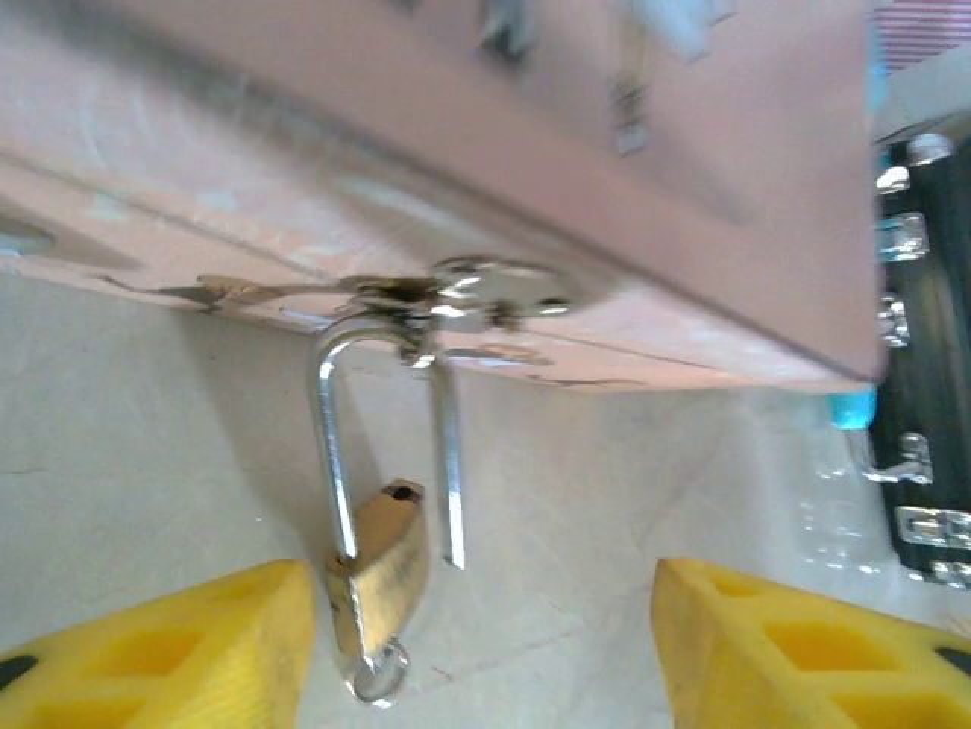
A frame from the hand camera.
Query: If the screen darkens row by row starting at the top, which of the padlock at (380, 562) or the thin silver U-shaped shackle at (361, 327) goes dark first?
Result: the thin silver U-shaped shackle
Query: Using the usual image convention with the origin at the top-left corner, which has a greater row index: the thin silver U-shaped shackle at (361, 327) or the padlock at (380, 562)?
Result: the padlock
